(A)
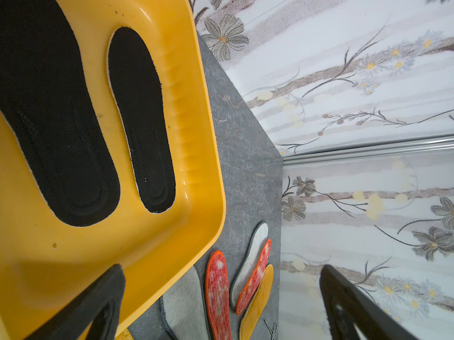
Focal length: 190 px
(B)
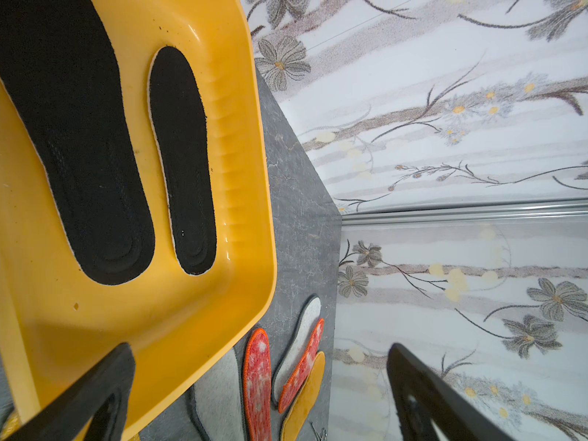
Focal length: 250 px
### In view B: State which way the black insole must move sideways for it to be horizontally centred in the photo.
Right.

